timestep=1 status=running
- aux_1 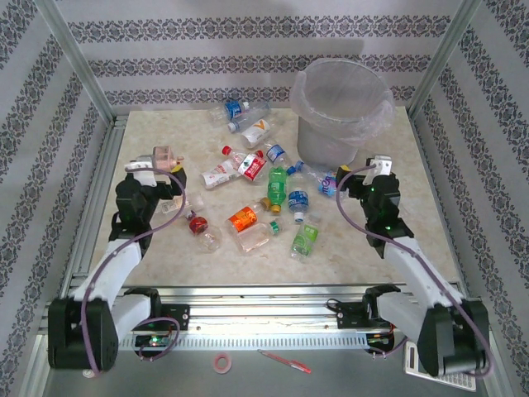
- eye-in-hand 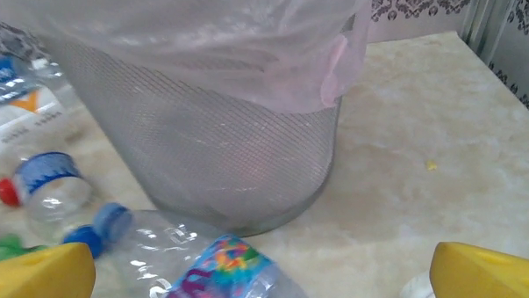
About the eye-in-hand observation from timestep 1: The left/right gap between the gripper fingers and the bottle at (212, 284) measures 3.3 centimetres left.
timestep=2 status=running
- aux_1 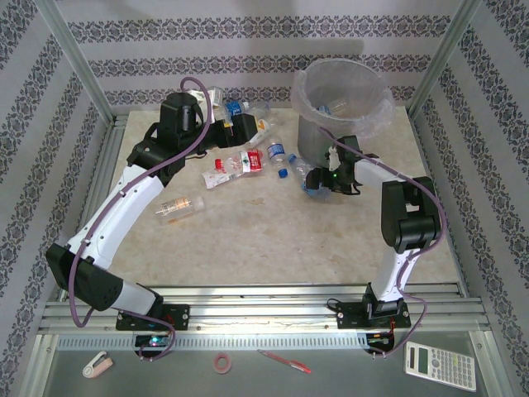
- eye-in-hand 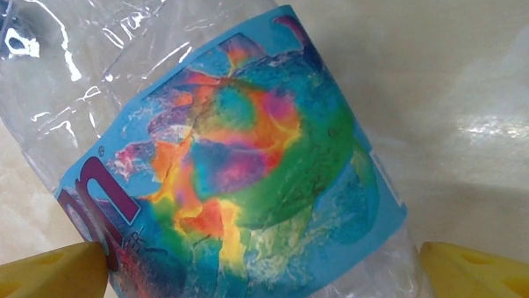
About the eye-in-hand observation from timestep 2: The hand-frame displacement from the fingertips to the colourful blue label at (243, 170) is 0.4 centimetres left, 3.7 centimetres up and 1.2 centimetres back.
